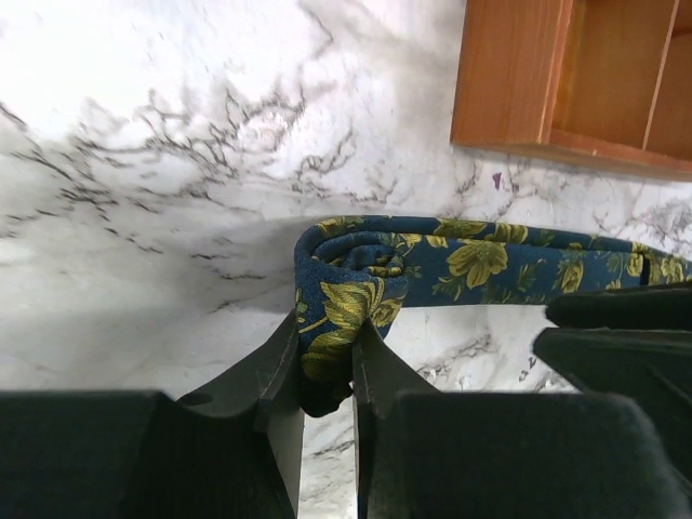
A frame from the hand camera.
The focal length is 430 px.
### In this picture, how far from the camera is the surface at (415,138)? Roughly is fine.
19 cm or so.

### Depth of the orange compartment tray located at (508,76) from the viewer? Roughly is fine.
Estimated at 18 cm.

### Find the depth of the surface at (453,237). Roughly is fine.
Roughly 21 cm from the viewpoint.

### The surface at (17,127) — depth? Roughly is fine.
Its depth is about 12 cm.

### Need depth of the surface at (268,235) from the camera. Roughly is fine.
Close to 17 cm.

